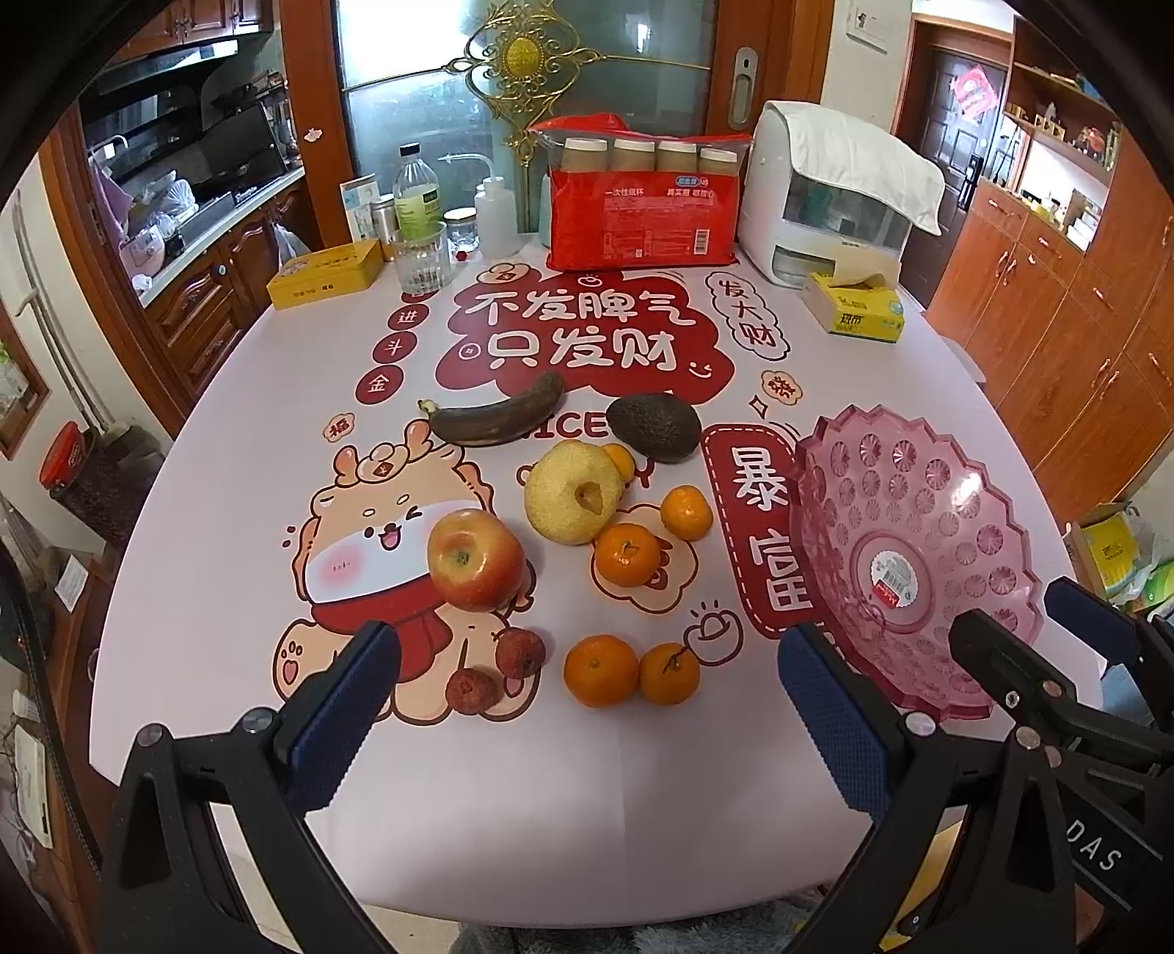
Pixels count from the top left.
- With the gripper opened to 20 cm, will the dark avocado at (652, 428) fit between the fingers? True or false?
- True
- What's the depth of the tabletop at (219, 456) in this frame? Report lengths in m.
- 0.383 m
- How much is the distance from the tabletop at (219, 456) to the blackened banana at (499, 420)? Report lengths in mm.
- 338 mm
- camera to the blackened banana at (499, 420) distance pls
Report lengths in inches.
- 14.7 in
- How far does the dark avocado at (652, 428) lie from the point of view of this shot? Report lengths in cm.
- 35.4 cm
